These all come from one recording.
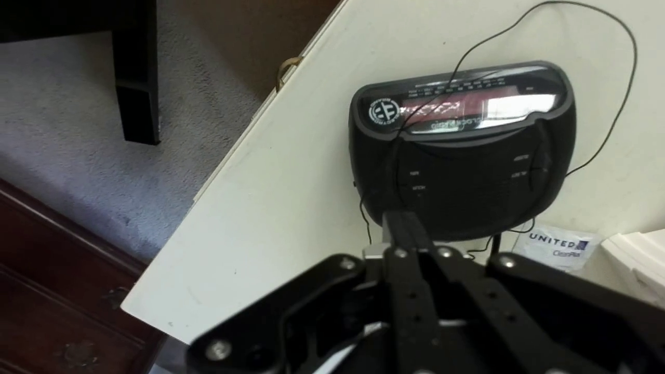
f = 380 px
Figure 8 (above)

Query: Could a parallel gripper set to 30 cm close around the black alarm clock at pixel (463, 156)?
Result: yes
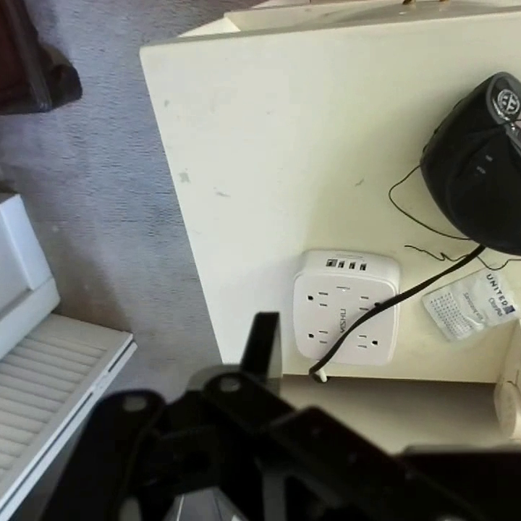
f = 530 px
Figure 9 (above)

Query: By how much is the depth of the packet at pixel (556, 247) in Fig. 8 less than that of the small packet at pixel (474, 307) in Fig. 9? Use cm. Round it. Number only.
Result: 20
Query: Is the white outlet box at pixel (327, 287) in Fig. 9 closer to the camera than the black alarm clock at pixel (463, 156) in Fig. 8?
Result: no
